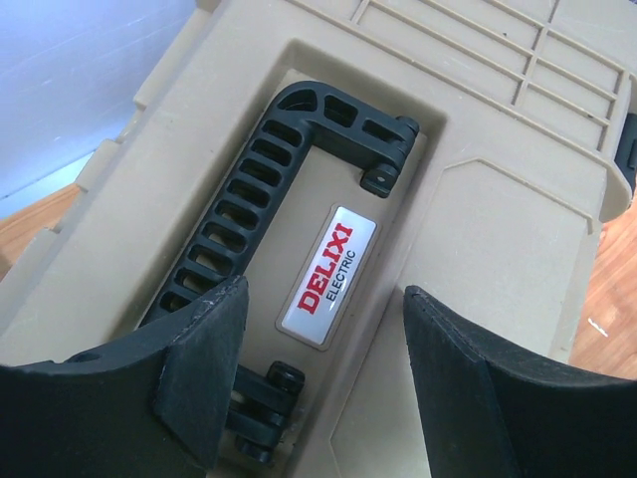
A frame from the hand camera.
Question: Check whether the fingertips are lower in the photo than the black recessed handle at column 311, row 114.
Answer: Yes.

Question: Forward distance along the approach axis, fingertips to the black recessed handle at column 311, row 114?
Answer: 59 mm forward.

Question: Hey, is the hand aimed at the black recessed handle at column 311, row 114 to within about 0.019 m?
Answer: No.

